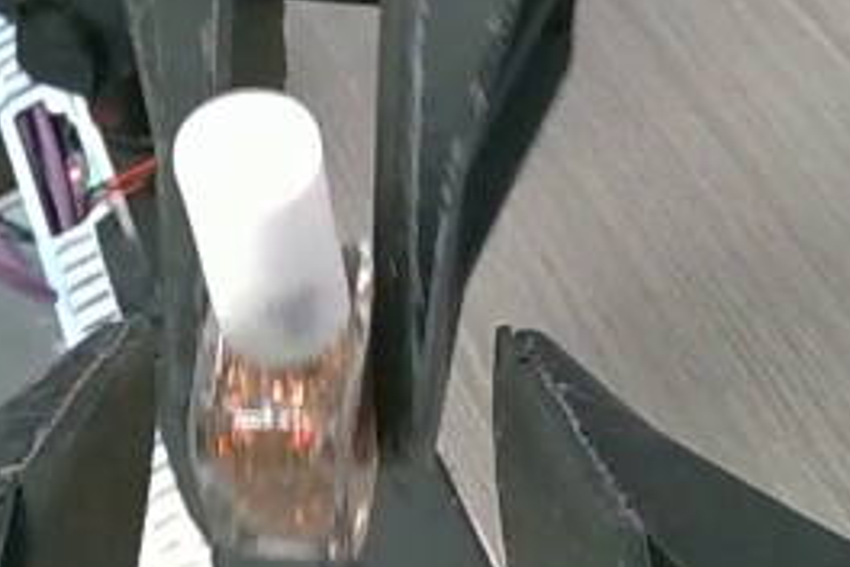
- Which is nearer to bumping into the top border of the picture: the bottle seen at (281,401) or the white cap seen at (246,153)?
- The white cap
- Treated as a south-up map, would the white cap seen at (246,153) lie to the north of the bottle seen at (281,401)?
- No
